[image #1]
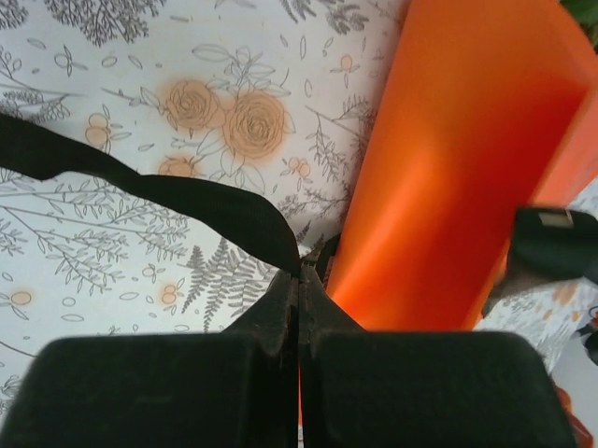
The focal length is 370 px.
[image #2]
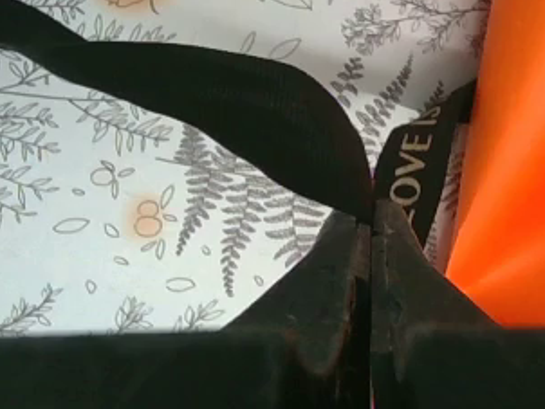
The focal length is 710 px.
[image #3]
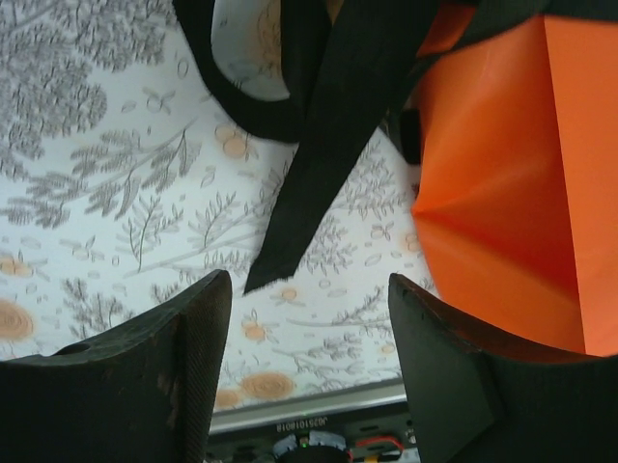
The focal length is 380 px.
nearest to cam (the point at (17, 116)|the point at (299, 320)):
The point at (17, 116).
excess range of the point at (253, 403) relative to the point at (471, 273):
12.9 cm.
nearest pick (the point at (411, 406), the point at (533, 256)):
The point at (411, 406).
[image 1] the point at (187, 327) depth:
25.5 cm.
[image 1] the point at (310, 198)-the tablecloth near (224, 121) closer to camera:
The tablecloth near (224, 121).
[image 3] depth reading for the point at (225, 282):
14.5 cm.
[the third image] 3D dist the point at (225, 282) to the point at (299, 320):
10.8 cm.
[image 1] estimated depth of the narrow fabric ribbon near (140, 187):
20.7 cm.
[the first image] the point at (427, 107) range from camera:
21.7 cm.
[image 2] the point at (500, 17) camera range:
23.8 cm.
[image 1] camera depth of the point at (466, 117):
21.0 cm.
